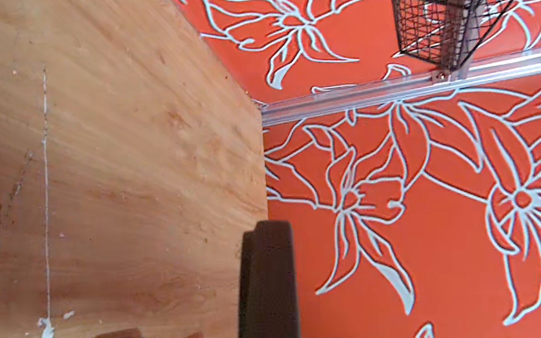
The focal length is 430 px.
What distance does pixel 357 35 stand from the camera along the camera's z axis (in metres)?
0.726

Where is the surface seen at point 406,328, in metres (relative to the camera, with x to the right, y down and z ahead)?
(0.240, 0.263, 0.794)

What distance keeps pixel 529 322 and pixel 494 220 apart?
0.526ft

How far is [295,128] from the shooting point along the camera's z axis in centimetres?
94.4

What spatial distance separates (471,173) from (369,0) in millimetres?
375

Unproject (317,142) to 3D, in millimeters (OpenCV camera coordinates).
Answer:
(98, -55, 922)

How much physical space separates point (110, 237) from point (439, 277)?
628 millimetres

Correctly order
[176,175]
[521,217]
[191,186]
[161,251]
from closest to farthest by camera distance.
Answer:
1. [161,251]
2. [176,175]
3. [191,186]
4. [521,217]

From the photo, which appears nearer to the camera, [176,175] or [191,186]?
[176,175]

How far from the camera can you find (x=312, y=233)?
881 millimetres

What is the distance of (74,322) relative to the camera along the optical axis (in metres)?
0.312

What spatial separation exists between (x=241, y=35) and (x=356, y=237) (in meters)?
0.421

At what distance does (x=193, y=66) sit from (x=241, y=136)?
0.189 meters

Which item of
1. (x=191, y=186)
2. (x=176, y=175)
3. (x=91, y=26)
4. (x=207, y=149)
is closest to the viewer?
(x=91, y=26)

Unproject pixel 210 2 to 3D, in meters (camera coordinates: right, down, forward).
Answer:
(-0.087, -0.224, 0.610)

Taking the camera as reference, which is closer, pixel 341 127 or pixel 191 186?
pixel 191 186

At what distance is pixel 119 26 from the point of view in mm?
420

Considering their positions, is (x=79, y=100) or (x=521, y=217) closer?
(x=79, y=100)

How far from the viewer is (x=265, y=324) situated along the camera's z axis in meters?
0.079

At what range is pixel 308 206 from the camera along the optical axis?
0.896 m

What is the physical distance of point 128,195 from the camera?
397mm

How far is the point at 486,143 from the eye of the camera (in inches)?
32.63

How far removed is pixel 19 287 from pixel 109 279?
0.092 meters
